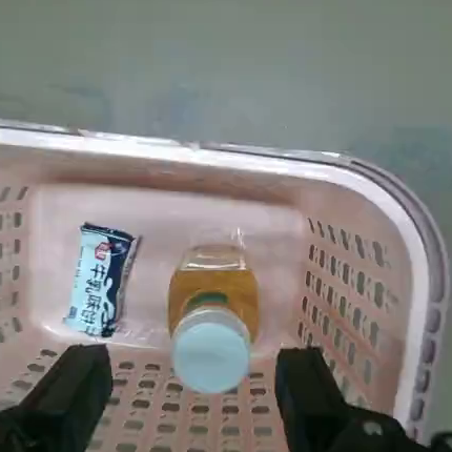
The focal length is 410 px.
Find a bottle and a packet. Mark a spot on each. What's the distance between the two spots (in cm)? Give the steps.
Bottle: at (210, 301), depth ~ 22.4 cm
Packet: at (98, 292), depth ~ 33.4 cm
Difference in the image plane ~ 9.7 cm
Depth difference = 33.4 - 22.4 = 11.0 cm
Distance = sqrt(difference in the image plane**2 + depth difference**2) = sqrt(9.7**2 + 11.0**2) = 14.7 cm
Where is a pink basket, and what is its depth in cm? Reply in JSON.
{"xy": [403, 216], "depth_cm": 17.9}
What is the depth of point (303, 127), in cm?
34.3
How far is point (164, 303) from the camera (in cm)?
35.7
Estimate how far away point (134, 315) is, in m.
0.358
